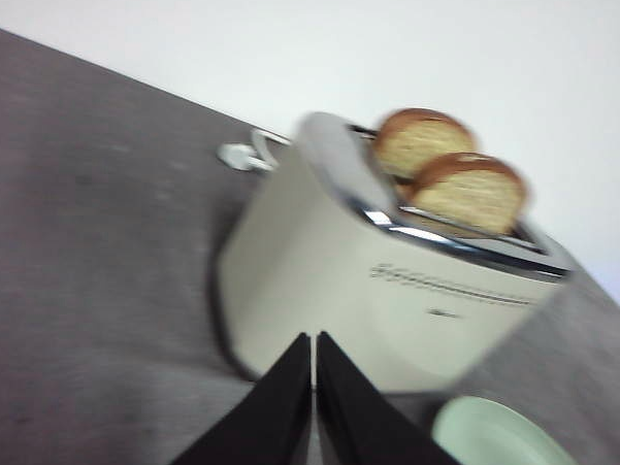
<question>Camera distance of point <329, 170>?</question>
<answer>29.8 centimetres</answer>
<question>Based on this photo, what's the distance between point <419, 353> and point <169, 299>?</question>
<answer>21.2 centimetres</answer>
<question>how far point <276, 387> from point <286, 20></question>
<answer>67.6 centimetres</answer>
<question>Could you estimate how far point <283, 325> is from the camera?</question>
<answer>33.0 centimetres</answer>
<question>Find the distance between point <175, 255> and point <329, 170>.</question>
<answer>21.0 centimetres</answer>
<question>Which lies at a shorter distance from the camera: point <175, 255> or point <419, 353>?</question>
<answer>Point <419, 353></answer>
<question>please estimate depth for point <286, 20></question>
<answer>67.7 centimetres</answer>
